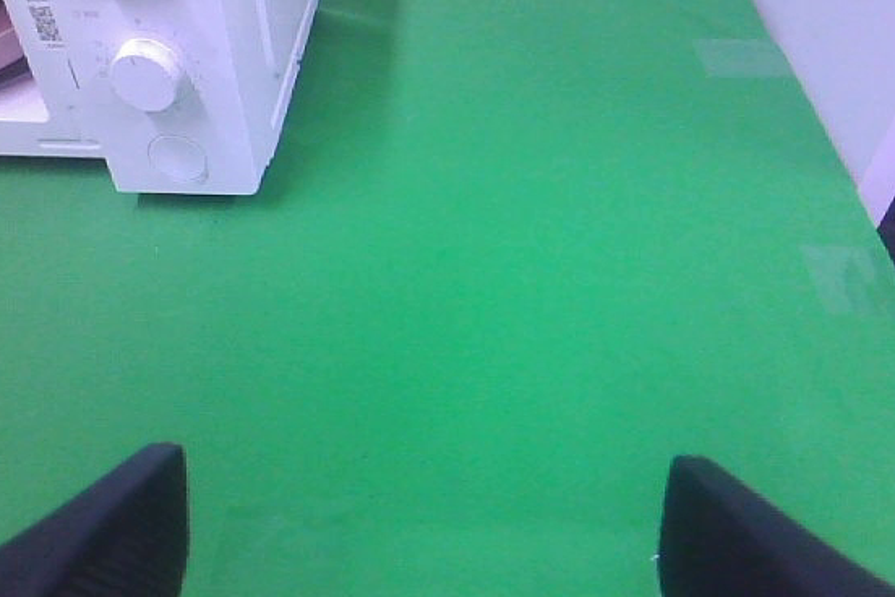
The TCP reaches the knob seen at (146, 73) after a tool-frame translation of 14.7 centimetres to the left, 2.7 centimetres up and 35.4 centimetres forward.
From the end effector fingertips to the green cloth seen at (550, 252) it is 39.6 centimetres.
